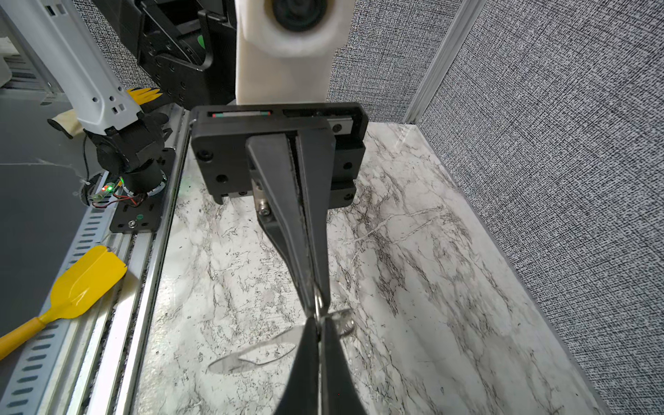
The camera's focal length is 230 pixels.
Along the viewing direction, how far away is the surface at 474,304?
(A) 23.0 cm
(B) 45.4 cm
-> (B)
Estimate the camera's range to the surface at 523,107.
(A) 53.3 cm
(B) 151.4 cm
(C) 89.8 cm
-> (A)
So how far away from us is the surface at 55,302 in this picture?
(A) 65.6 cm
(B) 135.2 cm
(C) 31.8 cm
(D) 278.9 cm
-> (C)
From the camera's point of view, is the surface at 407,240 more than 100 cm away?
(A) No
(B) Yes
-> (A)
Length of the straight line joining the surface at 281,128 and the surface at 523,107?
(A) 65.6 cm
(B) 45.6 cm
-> (A)
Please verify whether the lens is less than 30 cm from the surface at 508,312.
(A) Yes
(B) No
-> (B)
